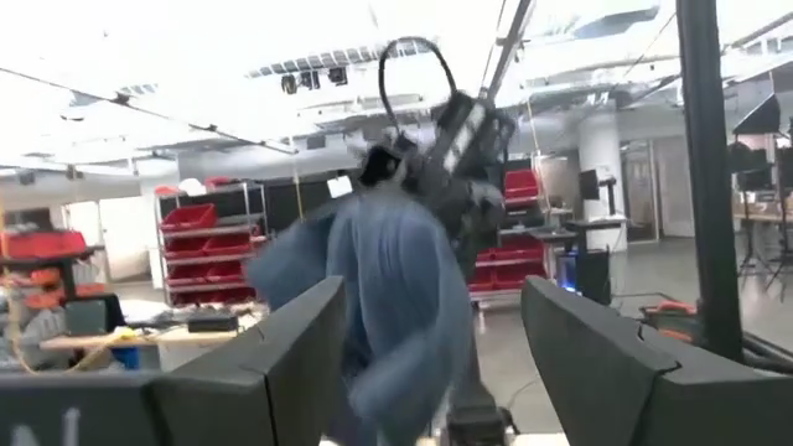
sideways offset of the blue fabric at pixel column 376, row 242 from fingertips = left by 2.2 cm
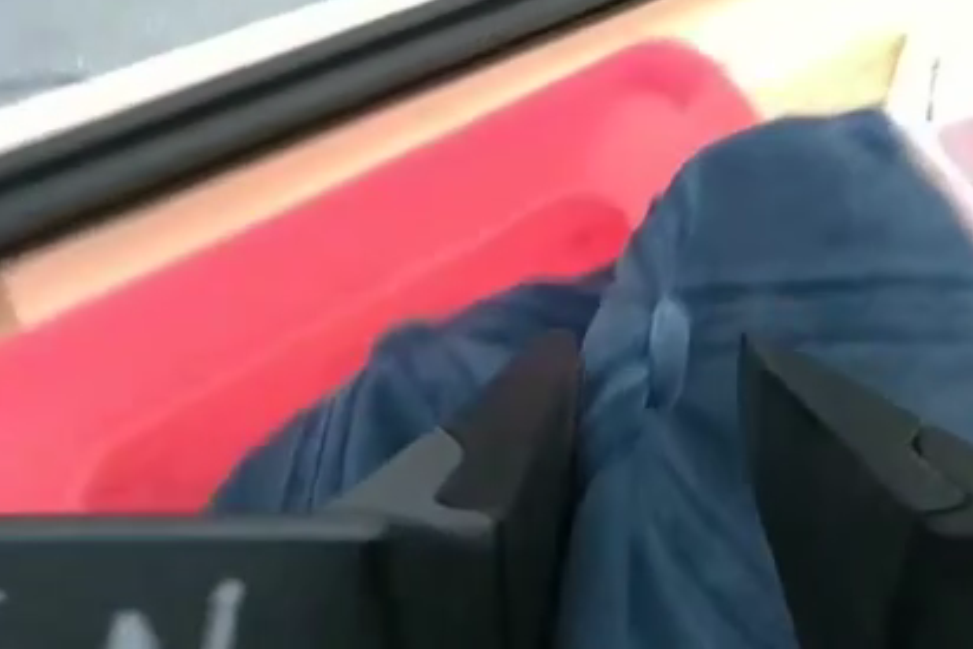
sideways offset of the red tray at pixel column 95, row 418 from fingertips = left by 12.4 cm
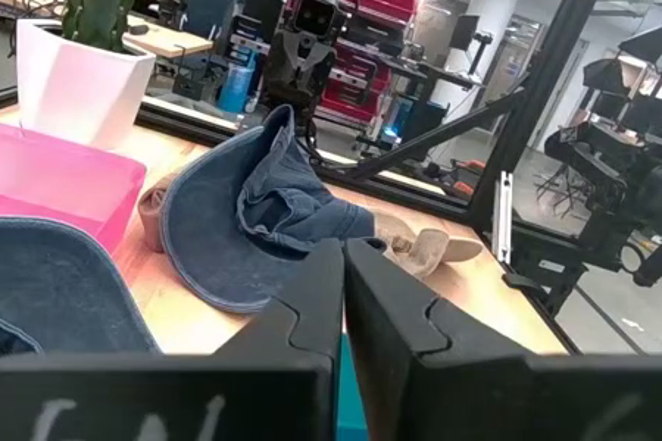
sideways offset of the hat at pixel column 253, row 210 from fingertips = left by 5.6 cm
